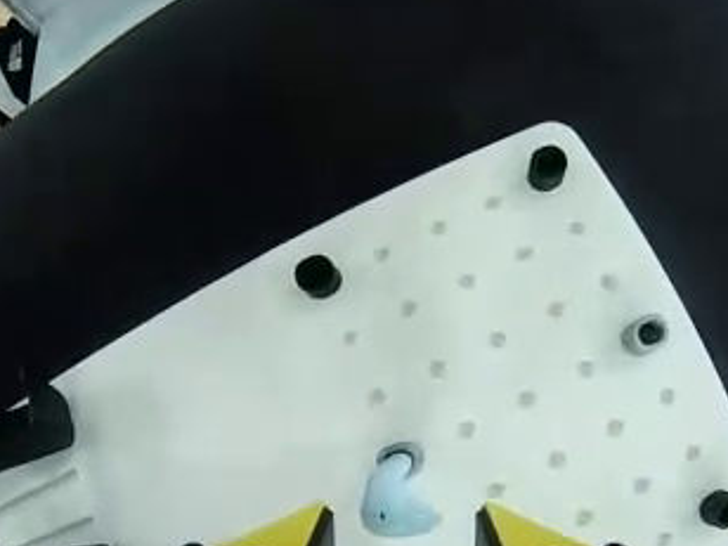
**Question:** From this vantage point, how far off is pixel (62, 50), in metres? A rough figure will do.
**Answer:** The depth is 1.24 metres.

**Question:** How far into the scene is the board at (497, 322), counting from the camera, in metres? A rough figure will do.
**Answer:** I'd say 0.15 metres.

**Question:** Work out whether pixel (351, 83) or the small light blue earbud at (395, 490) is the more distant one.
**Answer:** I'd go with pixel (351, 83).

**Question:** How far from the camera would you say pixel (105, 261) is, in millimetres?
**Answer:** Depth: 191 millimetres.

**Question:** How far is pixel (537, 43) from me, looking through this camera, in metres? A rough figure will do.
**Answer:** I'd estimate 0.18 metres.

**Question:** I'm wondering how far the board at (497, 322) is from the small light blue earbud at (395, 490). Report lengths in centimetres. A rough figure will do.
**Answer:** roughly 6 centimetres

